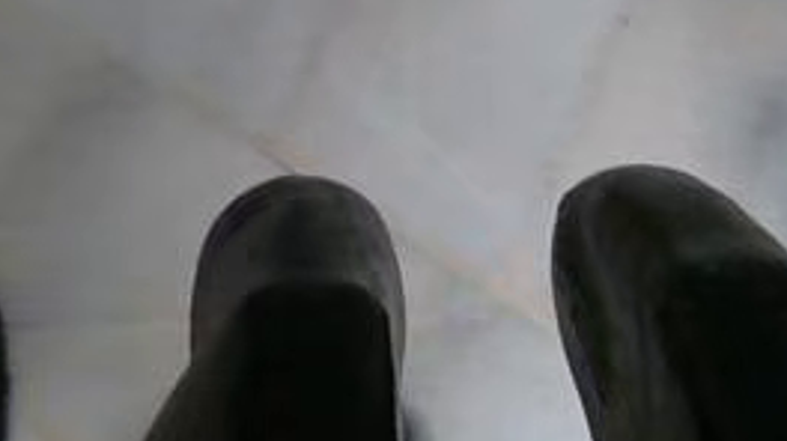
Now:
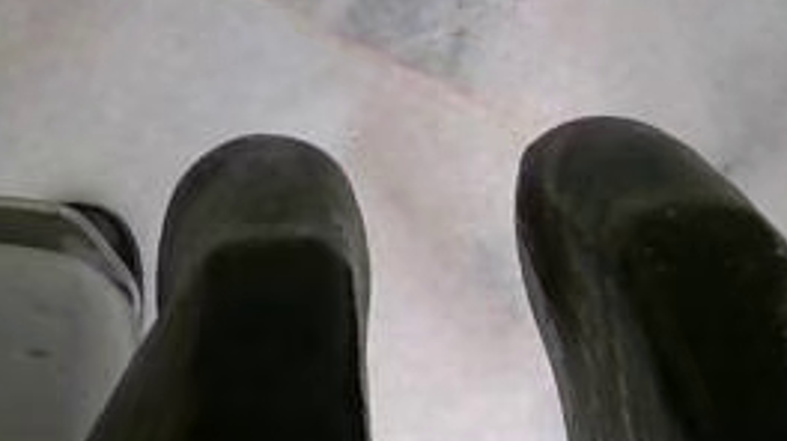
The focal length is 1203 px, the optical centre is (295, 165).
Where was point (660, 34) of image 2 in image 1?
out of view
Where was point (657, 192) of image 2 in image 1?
on the gripper
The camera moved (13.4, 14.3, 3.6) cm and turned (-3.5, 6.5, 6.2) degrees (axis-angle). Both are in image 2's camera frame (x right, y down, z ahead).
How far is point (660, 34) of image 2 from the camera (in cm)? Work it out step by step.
Same point in image 1: out of view, so can't triangulate
Depth by eye ≈ 66.0 cm
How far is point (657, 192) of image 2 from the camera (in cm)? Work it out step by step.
Same point in image 1: it moves with the camera, so can't triangulate
Depth by eye ≈ 7.9 cm
